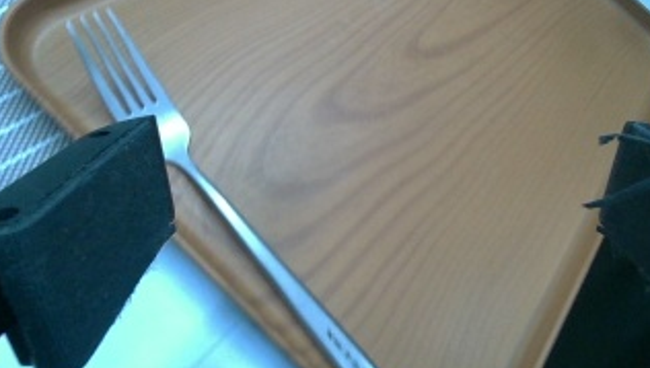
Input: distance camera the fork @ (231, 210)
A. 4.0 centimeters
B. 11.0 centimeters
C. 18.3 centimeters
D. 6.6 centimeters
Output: C
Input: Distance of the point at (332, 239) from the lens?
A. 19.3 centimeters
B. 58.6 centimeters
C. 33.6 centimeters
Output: A
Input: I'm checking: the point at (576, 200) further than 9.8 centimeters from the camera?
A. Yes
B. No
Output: A
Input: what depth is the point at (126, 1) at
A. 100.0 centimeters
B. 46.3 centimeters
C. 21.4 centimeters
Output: C
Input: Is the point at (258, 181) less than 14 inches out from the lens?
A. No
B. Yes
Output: B
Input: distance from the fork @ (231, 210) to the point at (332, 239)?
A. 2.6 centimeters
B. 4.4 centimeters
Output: B
